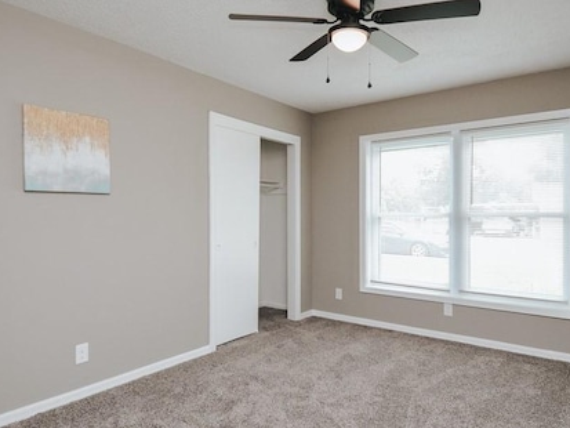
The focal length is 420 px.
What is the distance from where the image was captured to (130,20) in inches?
109

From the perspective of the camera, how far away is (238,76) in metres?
3.80

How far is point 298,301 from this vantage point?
488 centimetres

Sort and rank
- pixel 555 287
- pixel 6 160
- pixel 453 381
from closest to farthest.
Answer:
pixel 6 160 → pixel 453 381 → pixel 555 287

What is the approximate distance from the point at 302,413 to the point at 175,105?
2.54 m

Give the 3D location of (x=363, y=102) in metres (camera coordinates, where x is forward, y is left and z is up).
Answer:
(4.63, -0.88, 1.23)

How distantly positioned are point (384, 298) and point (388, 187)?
48.3 inches

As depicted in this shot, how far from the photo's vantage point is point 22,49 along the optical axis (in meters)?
2.63

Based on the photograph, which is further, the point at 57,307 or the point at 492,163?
the point at 492,163

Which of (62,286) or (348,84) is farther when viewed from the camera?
(348,84)

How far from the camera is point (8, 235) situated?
2564 mm

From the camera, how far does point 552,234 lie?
3566mm

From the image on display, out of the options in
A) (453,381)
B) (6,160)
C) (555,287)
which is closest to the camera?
(6,160)

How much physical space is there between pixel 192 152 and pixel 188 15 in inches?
48.0

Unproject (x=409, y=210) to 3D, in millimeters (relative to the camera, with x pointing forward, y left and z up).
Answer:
(4451, -1336, 35)

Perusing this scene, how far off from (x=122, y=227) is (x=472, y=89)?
3348mm

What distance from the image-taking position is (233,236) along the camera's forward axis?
4182 millimetres

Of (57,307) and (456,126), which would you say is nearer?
(57,307)

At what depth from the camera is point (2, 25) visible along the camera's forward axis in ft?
8.35

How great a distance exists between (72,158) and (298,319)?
302 cm

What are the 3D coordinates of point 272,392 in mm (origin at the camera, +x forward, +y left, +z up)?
(2888, 81, -1230)

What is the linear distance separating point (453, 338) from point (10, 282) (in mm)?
3680

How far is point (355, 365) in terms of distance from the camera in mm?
3399
